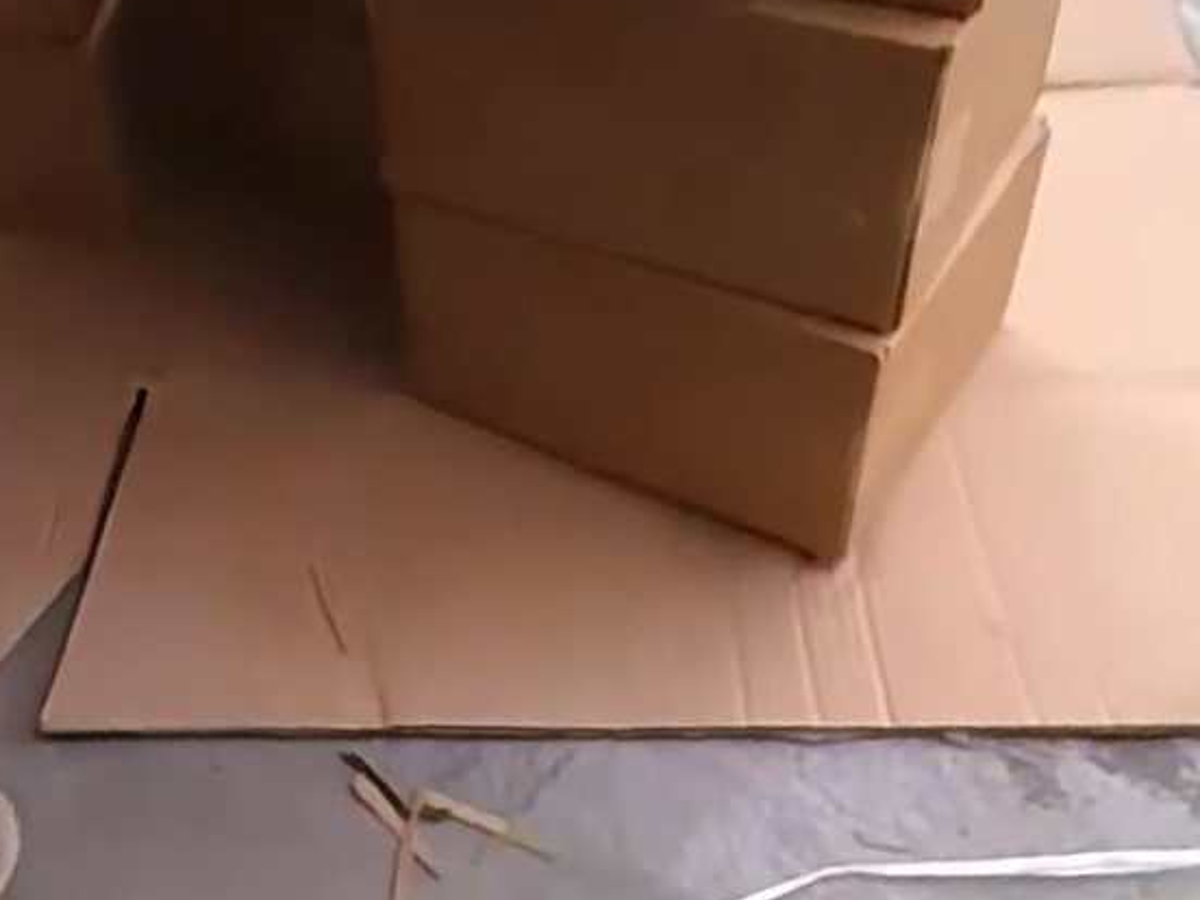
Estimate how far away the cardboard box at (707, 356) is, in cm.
75.6
